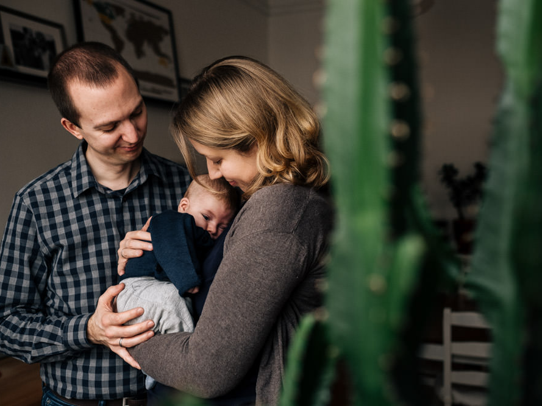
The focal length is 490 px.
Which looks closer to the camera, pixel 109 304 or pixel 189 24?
pixel 109 304

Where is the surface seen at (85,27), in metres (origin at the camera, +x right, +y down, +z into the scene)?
(-1.02, -0.96, 2.64)

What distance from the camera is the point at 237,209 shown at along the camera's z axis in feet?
5.52

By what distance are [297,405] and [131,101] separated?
1.28 meters

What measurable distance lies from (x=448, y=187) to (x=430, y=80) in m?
0.99

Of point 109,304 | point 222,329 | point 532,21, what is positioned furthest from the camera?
point 109,304

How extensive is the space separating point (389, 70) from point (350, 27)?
0.11ft

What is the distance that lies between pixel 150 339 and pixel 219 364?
0.24 meters

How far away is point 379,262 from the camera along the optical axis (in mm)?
276

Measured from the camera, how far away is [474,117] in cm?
437

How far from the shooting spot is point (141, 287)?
4.26 ft

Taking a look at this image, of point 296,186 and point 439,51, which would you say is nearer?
point 296,186

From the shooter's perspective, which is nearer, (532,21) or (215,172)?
(532,21)

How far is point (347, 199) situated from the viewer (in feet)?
0.96

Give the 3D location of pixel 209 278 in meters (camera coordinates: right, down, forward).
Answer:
(-0.16, 0.19, 1.23)

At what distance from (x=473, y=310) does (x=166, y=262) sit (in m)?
1.91

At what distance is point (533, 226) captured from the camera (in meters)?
0.28

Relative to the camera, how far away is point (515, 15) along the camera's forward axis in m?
0.27

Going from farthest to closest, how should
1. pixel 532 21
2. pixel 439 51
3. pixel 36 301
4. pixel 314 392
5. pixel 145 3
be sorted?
1. pixel 439 51
2. pixel 145 3
3. pixel 36 301
4. pixel 314 392
5. pixel 532 21

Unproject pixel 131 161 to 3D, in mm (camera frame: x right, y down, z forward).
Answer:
(-455, -135, 1576)

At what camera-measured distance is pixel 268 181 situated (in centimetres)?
109

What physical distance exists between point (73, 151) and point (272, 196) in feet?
6.52

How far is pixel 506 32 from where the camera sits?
0.91 feet
